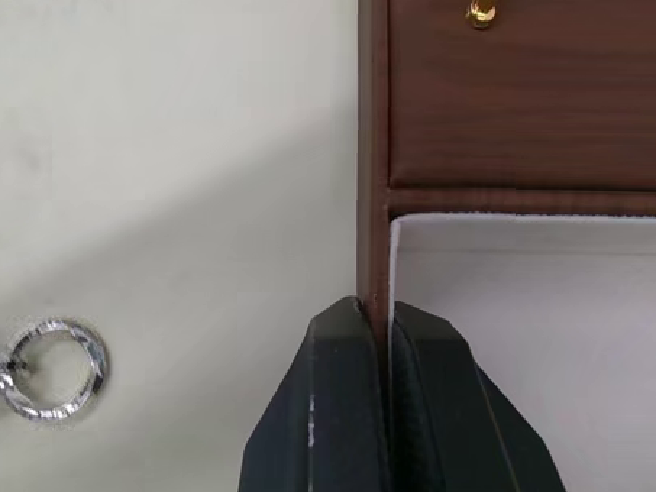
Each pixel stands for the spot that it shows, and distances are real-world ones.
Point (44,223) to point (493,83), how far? Approx. 99 mm.
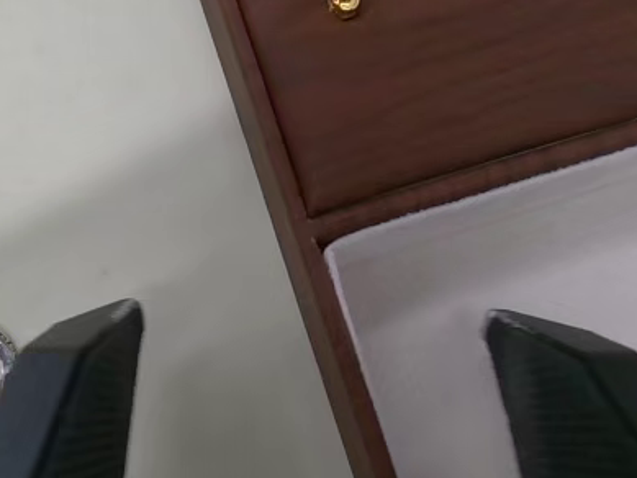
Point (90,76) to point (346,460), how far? Approx. 90 mm.
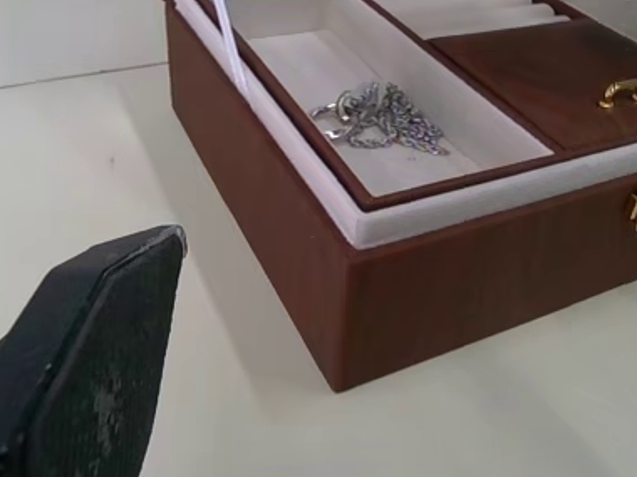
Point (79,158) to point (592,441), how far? Approx. 212 mm.
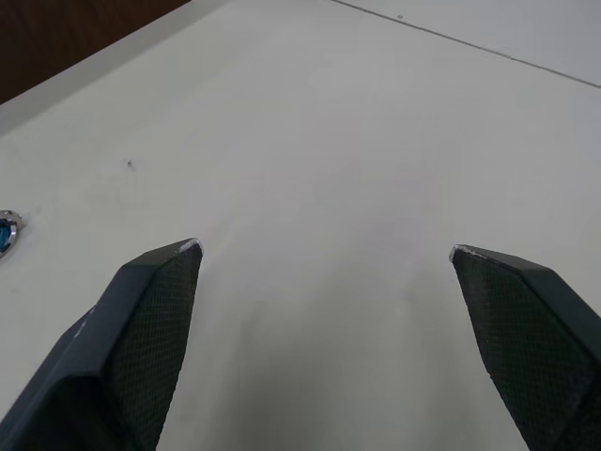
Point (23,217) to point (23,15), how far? Approx. 100 mm.
